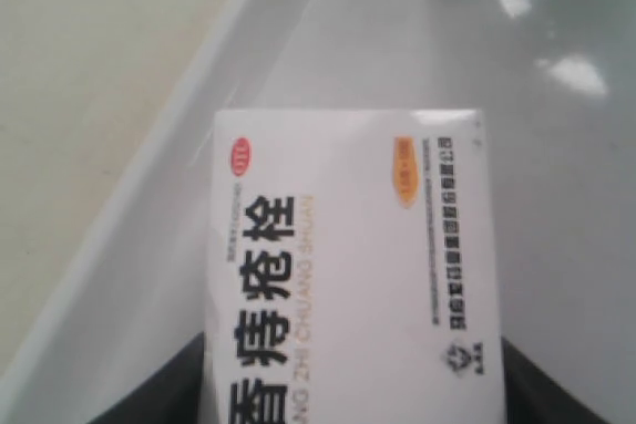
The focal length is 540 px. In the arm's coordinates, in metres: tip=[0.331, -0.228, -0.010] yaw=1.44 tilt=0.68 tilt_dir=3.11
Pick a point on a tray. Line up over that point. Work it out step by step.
Tray: at (598, 209)
Where the gripper would land: (360, 374)
Offset right in the picture ≈ 0.061 m
Offset up in the picture ≈ 0.042 m
Picture right, in the arm's axes = (cos(yaw), sin(yaw)) = (cos(1.44), sin(1.44)) = (0.130, 0.991)
Picture up, in the arm's axes = (-sin(yaw), cos(yaw)) = (-0.991, 0.130)
Move = offset right × picture right + offset up × picture up = 0.061 × (0.130, 0.991) + 0.042 × (-0.991, 0.130) = (-0.034, 0.066) m
Target = tip + move = (0.331, -0.228) + (-0.034, 0.066) = (0.297, -0.162) m
Distance to move = √((-0.034)² + 0.066²) = 0.074 m
Lined up before the move (within 0.02 m)? 0.074 ≥ 0.02, so no
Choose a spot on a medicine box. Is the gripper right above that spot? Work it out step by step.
Medicine box: at (355, 321)
Where the gripper would land: (360, 374)
Offset right in the picture ≈ 0.001 m
Offset up in the picture ≈ 0.007 m
Picture right, in the arm's axes = (cos(yaw), sin(yaw)) = (cos(1.44), sin(1.44)) = (0.130, 0.991)
Picture up, in the arm's axes = (-sin(yaw), cos(yaw)) = (-0.991, 0.130)
Move = offset right × picture right + offset up × picture up = 0.001 × (0.130, 0.991) + 0.007 × (-0.991, 0.130) = (-0.007, 0.002) m
Target = tip + move = (0.331, -0.228) + (-0.007, 0.002) = (0.324, -0.226) m
Distance to move = √((-0.007)² + 0.002²) = 0.007 m
Lined up (within 0.02 m)? 0.007 < 0.02, so yes
